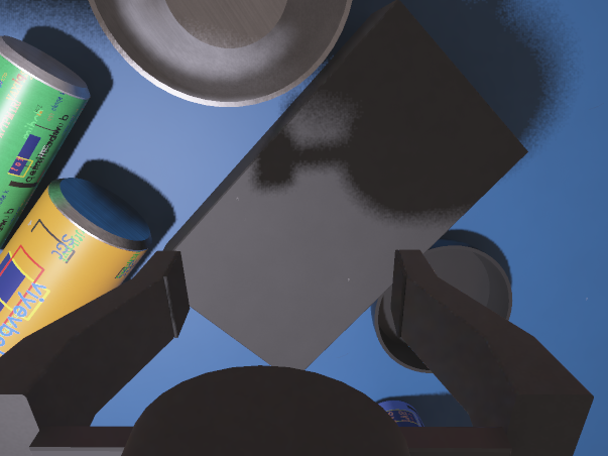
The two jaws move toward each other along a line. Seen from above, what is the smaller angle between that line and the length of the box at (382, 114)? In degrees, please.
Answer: 46
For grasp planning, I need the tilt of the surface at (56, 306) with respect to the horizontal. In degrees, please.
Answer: 21
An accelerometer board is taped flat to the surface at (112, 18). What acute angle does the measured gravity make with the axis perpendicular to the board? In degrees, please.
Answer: 65
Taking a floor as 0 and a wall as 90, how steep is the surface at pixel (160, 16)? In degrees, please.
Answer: 40
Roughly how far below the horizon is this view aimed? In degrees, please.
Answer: 72
